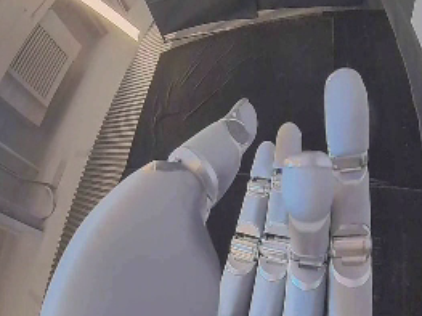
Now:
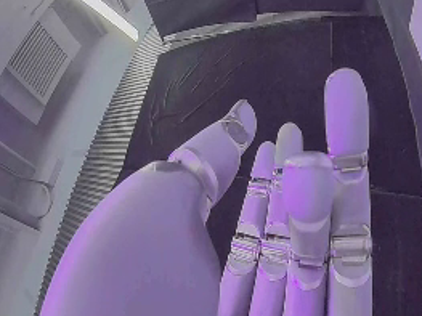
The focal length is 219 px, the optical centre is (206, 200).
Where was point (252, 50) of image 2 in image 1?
[254, 47]
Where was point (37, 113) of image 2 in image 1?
[39, 114]
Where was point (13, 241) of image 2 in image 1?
[17, 243]
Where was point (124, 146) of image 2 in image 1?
[127, 146]
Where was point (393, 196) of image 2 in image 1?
[397, 190]
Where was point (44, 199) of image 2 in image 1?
[47, 200]
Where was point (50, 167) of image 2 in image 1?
[53, 168]
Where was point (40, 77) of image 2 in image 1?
[42, 79]
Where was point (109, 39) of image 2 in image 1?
[110, 39]
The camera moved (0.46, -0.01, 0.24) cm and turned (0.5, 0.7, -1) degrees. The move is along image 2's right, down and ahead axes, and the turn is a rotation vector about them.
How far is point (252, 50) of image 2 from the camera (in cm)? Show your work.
In image 1: (254, 47)
Lens distortion: too large to triangulate
Depth: about 104.3 cm
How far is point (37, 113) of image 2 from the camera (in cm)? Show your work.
In image 1: (39, 114)
Lens distortion: too large to triangulate
Depth: about 134.3 cm
